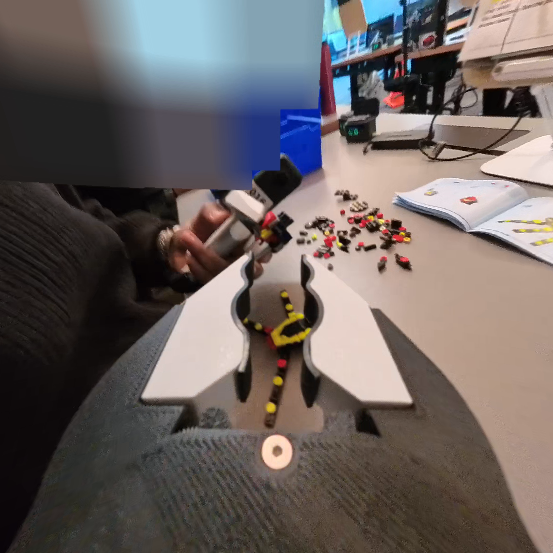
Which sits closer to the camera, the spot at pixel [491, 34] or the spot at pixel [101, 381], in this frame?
Of the spot at pixel [101, 381] and the spot at pixel [491, 34], the one nearer the lens is the spot at pixel [101, 381].

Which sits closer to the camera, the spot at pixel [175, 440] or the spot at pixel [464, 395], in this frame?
Of the spot at pixel [464, 395] and the spot at pixel [175, 440], the one nearer the lens is the spot at pixel [175, 440].

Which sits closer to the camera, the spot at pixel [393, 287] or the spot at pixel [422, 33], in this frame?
Of the spot at pixel [422, 33] and the spot at pixel [393, 287], the one nearer the lens is the spot at pixel [393, 287].

